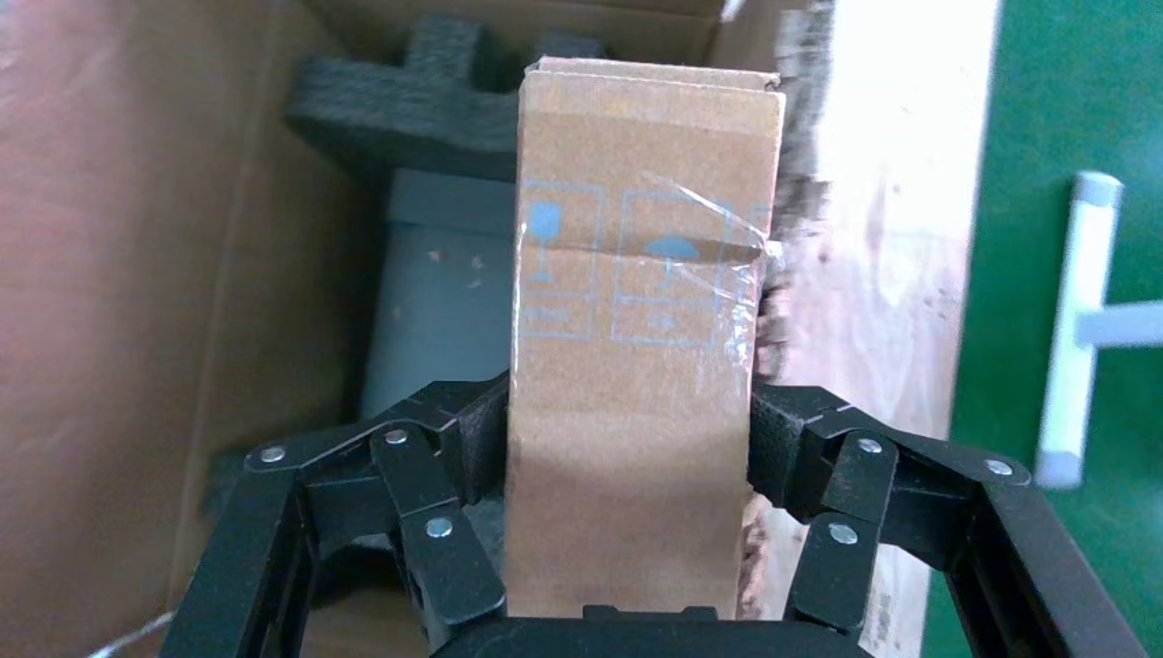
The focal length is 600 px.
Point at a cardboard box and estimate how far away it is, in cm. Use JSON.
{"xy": [639, 294], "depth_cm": 12.2}
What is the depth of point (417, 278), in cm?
46.3
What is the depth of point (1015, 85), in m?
0.390
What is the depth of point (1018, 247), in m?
0.395
